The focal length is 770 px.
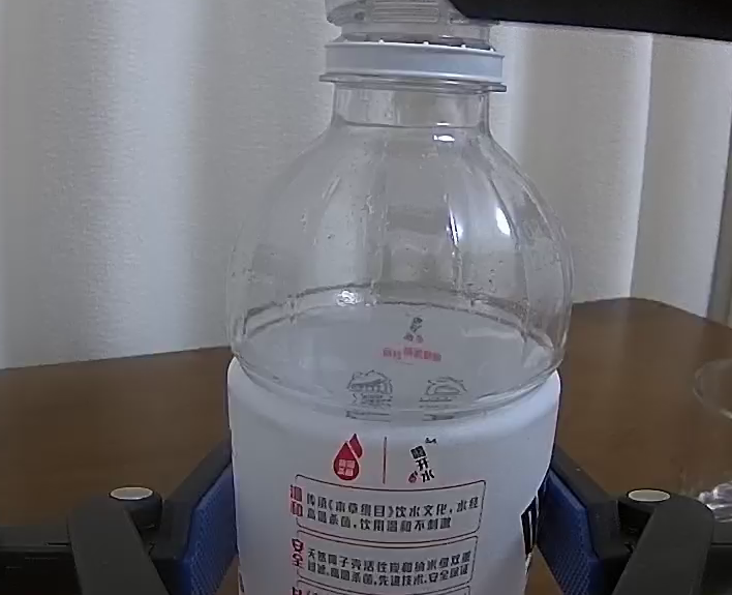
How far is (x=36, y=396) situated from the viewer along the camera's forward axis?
0.387 meters

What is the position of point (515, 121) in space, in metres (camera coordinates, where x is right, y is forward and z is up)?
(0.115, 0.582, 0.135)

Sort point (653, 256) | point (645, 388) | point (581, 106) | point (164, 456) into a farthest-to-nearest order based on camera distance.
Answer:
1. point (653, 256)
2. point (581, 106)
3. point (645, 388)
4. point (164, 456)

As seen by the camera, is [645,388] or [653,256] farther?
[653,256]

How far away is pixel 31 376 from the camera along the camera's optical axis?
41.4 cm

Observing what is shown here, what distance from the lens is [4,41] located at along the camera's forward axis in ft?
1.364

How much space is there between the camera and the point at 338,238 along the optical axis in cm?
10.9

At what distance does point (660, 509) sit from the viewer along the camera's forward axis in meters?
0.097

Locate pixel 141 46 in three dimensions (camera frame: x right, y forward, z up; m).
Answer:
(-0.137, 0.442, 0.152)

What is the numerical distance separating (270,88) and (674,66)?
0.363m

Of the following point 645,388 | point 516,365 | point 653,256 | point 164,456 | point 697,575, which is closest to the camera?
point 697,575

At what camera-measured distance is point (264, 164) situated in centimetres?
51.4

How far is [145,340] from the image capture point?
492 millimetres

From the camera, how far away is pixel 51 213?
0.452m

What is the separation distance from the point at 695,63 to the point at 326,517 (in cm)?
64.4

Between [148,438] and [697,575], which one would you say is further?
[148,438]

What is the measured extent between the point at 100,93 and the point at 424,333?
389 millimetres

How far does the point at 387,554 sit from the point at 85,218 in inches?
15.57

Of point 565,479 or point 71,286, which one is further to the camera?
point 71,286

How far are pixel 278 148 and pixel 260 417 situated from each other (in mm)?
421

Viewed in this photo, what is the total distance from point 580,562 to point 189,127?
1.404ft

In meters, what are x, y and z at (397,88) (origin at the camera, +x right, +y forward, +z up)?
(0.004, 0.109, 0.030)

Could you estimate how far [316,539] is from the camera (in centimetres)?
11.3
